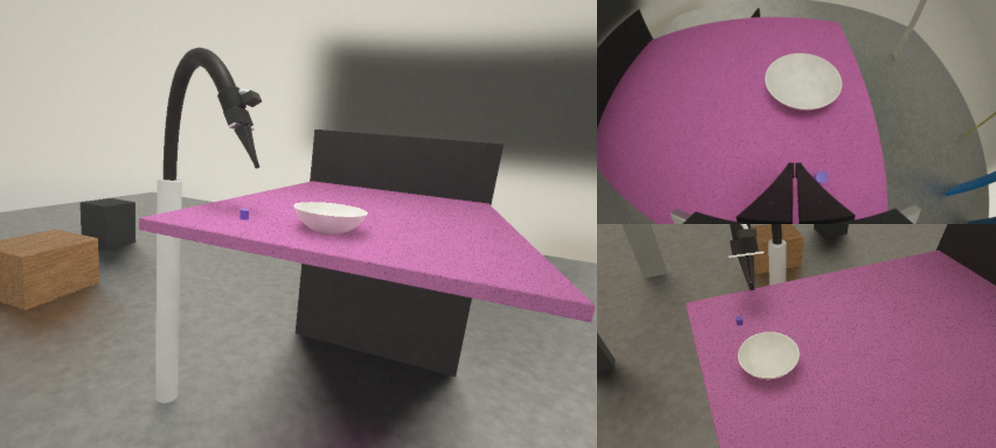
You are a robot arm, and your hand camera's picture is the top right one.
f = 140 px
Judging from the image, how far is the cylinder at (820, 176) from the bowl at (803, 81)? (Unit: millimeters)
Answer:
244
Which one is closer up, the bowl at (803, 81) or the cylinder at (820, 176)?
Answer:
cylinder
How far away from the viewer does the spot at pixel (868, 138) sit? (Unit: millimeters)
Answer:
311
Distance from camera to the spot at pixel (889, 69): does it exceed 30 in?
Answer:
yes
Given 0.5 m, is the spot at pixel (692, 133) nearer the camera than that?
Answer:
yes
